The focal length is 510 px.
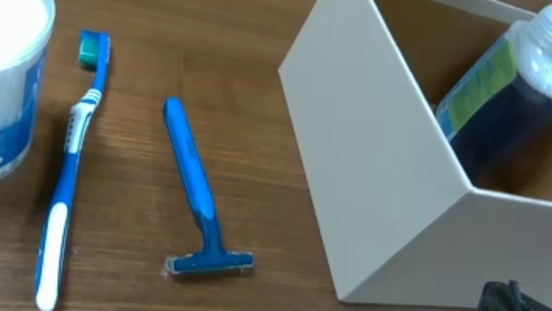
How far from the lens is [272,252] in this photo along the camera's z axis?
27.3 centimetres

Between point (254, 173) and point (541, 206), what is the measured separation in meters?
0.152

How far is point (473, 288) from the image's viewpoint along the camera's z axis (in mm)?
278

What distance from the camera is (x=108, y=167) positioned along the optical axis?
26.3 centimetres

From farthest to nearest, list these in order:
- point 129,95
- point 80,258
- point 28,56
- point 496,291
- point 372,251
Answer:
point 129,95, point 372,251, point 80,258, point 28,56, point 496,291

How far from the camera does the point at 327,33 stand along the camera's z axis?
1.038ft

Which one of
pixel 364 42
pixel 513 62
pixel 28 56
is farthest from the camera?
pixel 513 62

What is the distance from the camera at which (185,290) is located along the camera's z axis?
23.9cm

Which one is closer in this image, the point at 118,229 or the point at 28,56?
the point at 28,56

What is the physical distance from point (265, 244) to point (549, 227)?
0.134 metres

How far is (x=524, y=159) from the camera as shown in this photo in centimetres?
39.2

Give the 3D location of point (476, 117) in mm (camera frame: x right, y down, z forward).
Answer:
(136, -27, 355)

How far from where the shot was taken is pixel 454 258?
24.3 cm

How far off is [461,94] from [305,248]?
17.8 cm

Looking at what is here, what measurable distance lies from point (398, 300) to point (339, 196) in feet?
0.206

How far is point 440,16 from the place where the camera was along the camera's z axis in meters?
0.358

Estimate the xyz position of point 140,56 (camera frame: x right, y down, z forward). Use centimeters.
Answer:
(-9.0, -6.6, 32.7)

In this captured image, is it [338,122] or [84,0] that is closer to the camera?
[338,122]

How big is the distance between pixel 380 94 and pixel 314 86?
2.82 inches

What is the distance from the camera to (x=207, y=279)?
24.7 cm

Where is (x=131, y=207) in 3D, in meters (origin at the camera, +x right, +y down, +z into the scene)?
(-0.074, 0.026, 0.253)

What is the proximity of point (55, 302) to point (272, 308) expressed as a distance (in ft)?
0.334

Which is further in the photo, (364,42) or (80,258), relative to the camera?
(364,42)
